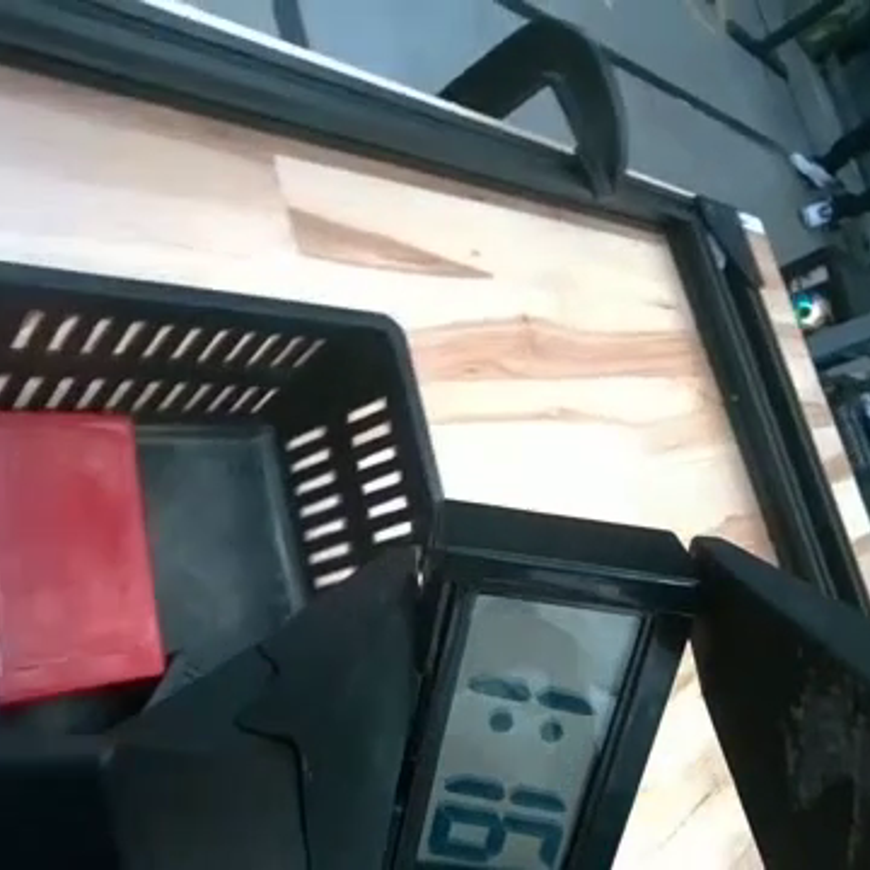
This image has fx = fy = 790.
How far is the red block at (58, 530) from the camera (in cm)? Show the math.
Real size ~ 6.1 cm
Endpoints: (43, 413), (80, 688)
Size in the image = sqrt((80 - 43)**2 + (688 - 413)**2) = 277 px
Depth = focal length * real size / size in the image = 790 * 6.1 / 277 = 17.4 cm
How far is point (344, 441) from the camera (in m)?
0.218
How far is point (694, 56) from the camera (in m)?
3.265
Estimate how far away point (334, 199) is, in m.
0.292
